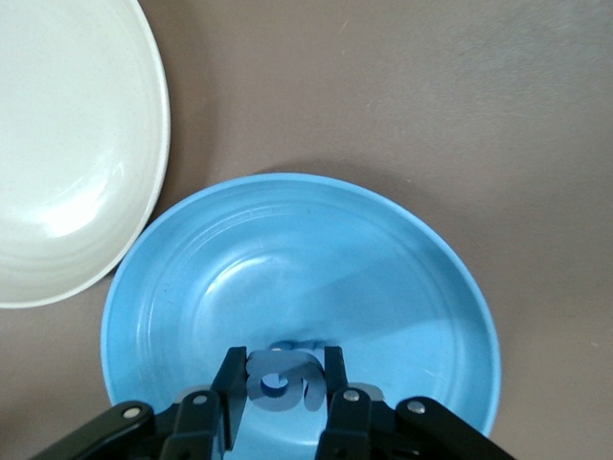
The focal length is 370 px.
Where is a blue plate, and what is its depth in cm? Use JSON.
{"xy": [261, 261], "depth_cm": 19.9}
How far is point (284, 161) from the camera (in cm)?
19.1
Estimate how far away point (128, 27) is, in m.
0.176
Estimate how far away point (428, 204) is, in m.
0.186
